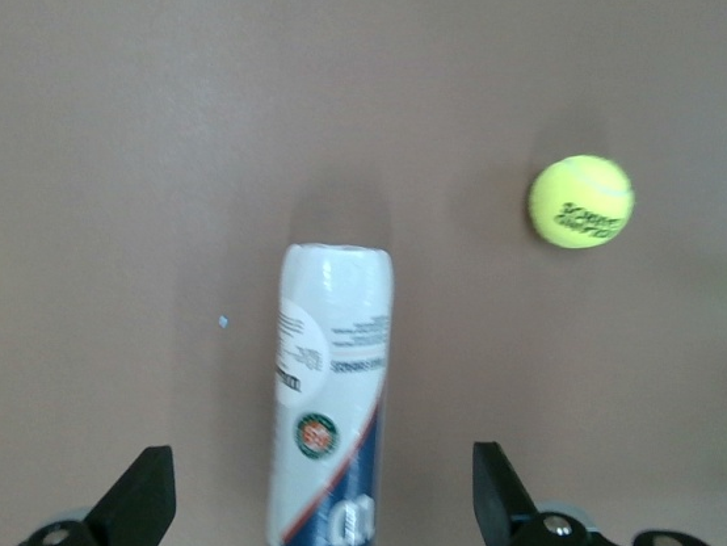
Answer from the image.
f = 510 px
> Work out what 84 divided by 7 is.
12
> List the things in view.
tennis ball, white and blue canister, tiny light-blue speck, black gripper fingers
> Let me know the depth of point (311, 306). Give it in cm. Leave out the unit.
31.5
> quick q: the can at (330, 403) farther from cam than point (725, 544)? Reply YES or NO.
NO
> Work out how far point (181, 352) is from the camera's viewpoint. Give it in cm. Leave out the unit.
36.5
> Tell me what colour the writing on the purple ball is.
The ball is yellow-green, not purple; its writing is black.
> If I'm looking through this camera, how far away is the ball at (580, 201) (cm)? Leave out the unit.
35.0
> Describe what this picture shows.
A yellow-green tennis ball and a white cylindrical container with a blue and red design lie on a plain grey-brown surface, with two black gripper fingers at the bottom edge.
